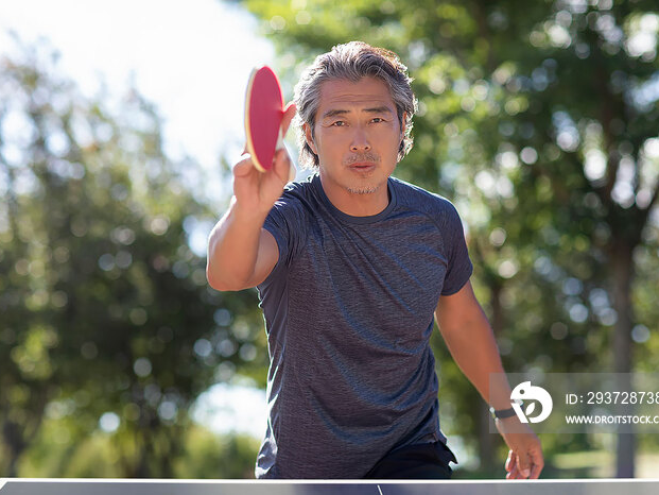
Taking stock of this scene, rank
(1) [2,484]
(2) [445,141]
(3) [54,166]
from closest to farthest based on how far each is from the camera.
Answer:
(1) [2,484] < (2) [445,141] < (3) [54,166]

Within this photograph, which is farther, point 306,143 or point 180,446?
point 180,446

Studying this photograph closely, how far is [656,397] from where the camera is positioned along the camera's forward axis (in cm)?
1522

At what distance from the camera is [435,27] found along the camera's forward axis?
49.6ft

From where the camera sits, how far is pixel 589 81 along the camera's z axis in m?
12.5

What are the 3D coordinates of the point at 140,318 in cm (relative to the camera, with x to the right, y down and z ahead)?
(-372, 139, 1603)

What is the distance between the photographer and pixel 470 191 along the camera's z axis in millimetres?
15472

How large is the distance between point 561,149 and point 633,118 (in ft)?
4.20

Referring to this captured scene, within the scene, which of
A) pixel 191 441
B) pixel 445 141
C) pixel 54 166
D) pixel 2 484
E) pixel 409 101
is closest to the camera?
pixel 2 484

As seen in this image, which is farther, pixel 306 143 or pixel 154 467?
pixel 154 467

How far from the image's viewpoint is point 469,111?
13.3 meters

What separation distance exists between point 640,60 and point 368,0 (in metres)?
4.87

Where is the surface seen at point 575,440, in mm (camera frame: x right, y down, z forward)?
(6789, 5311, 22567)

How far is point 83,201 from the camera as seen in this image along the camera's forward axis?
16.2 metres

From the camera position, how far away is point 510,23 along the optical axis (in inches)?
572

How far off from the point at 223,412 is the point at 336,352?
14.7 meters

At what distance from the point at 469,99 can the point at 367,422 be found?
36.6ft

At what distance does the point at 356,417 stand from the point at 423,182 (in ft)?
36.1

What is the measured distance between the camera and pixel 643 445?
28.5 metres

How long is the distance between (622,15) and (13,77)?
11394 mm

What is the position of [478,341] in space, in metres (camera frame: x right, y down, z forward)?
(0.61, 0.39, 3.37)

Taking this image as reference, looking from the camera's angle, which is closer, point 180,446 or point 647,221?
point 647,221

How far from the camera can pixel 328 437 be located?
2.75 m
